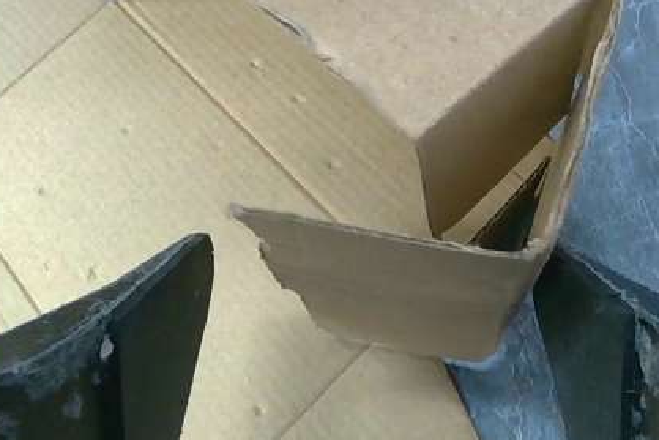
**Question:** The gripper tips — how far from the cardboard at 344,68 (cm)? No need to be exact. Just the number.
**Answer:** 6

